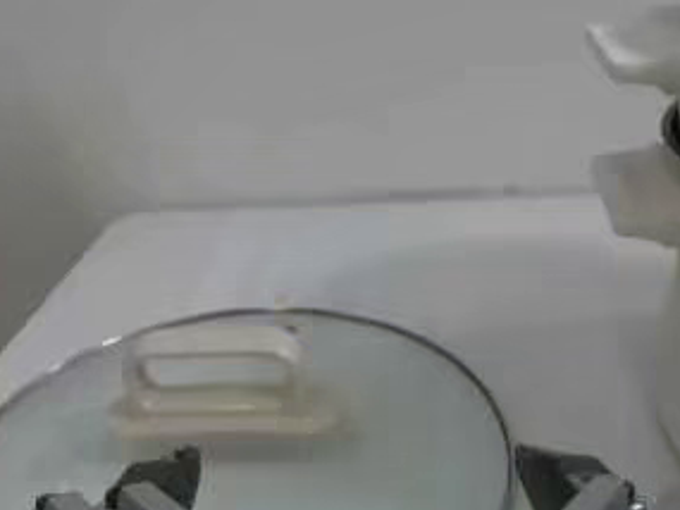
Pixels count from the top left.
Relative to the surface at (428, 318), the surface at (504, 70) is further back by 0.138m.
The surface at (108, 36) appears at a camera distance of 0.654m.
distance from the surface at (504, 70) to the surface at (351, 158) is roughly 0.147m
